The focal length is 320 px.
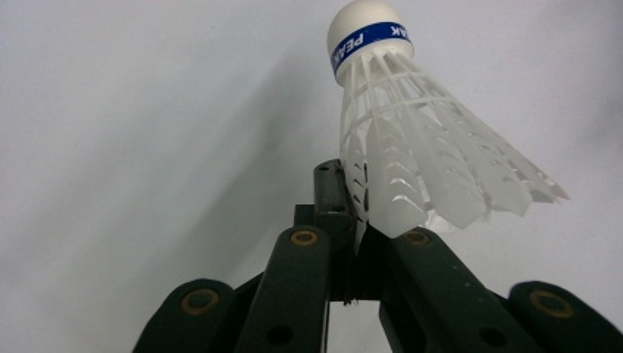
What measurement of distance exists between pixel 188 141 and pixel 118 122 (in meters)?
0.037

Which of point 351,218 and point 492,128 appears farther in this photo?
point 492,128

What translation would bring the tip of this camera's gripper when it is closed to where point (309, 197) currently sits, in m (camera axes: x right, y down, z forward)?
(-0.011, 0.005, 0.054)

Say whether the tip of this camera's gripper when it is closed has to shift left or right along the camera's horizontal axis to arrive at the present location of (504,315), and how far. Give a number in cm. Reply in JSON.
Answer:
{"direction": "right", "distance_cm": 2.2}

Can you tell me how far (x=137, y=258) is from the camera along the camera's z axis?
0.521 feet

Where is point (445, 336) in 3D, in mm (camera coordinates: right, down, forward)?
(21, 25, 49)

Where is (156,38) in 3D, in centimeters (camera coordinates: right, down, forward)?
(-8.2, -7.3, 16.8)

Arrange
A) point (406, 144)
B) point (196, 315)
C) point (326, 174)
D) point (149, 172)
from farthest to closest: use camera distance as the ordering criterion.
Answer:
point (149, 172) → point (326, 174) → point (406, 144) → point (196, 315)

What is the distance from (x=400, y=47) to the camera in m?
0.084

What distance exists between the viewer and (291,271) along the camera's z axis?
0.064 metres

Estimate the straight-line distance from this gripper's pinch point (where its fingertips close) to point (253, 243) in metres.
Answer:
0.070

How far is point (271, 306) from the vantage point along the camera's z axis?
55 mm

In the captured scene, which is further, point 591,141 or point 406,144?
point 591,141

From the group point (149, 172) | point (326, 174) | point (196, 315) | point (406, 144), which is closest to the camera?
point (196, 315)

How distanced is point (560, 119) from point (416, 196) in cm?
16.2

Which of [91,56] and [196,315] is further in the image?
[91,56]

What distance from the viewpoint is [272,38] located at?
172 mm

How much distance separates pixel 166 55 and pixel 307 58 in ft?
0.246

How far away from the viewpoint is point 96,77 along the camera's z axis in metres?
0.164

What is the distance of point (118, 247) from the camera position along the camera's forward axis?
0.159 meters

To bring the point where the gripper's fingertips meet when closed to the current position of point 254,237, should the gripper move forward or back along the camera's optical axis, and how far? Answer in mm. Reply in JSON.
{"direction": "forward", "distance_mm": 51}

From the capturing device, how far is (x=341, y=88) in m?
0.173

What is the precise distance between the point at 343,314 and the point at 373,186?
4.30 inches

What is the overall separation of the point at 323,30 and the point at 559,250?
17.8cm

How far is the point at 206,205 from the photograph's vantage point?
16.3 cm

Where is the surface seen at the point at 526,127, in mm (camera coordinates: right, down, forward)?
(122, -27, 178)

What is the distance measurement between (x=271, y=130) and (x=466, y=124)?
0.358ft
